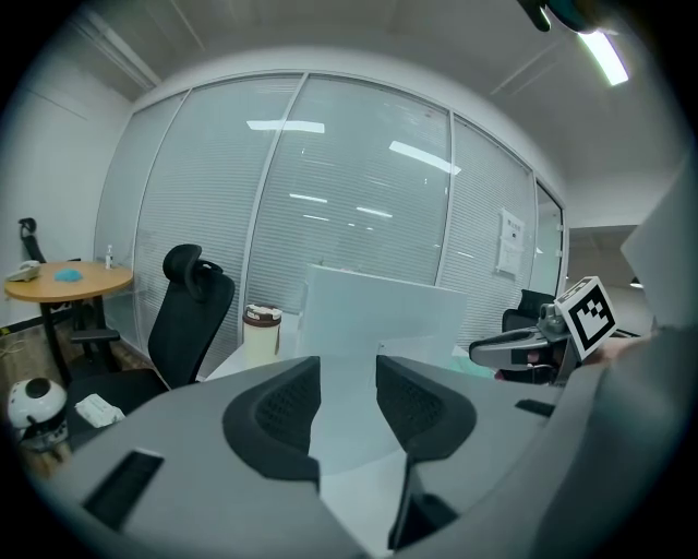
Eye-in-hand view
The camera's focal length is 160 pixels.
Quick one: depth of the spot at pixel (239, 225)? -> Around 80.4 cm.
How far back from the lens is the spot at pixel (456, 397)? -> Around 5.2 cm.
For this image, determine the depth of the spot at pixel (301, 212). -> Around 83.8 cm.
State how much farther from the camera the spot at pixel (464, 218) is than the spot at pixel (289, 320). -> Around 13.6 cm.
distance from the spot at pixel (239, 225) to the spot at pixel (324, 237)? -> Around 48.6 cm.
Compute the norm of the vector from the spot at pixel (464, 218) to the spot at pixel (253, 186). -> Around 130.8 cm.
